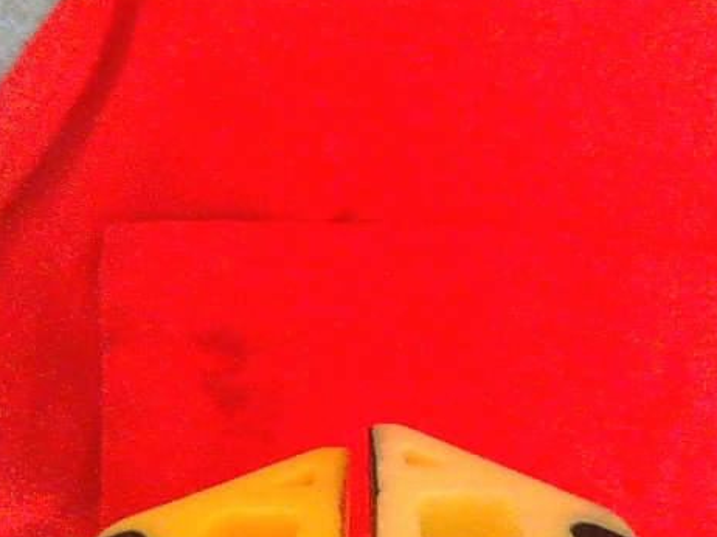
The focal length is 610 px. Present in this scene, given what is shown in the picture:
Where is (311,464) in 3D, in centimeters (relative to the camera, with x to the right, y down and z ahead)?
(-0.6, 2.6, 8.1)

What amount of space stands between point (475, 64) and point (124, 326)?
87 millimetres

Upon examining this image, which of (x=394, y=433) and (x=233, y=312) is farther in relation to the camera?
(x=233, y=312)

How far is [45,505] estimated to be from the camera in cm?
12.0

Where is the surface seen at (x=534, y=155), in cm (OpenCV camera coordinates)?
(3.7, -2.4, 12.9)

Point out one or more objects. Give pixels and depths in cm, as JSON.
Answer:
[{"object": "red cloth", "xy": [483, 93], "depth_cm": 12.4}]

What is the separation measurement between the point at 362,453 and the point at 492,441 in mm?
30

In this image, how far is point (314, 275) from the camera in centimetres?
12.3

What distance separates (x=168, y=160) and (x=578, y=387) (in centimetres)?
9.9

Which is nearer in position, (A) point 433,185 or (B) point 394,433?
(B) point 394,433

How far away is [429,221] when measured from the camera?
12.7cm

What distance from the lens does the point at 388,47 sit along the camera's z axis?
118 millimetres

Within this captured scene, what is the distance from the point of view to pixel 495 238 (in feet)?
0.427

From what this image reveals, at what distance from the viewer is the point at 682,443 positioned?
0.472 feet

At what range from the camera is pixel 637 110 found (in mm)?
131

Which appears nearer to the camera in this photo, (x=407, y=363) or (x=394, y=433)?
(x=394, y=433)

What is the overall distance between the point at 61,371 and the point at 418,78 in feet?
0.295

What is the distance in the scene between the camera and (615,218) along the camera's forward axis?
13.5cm
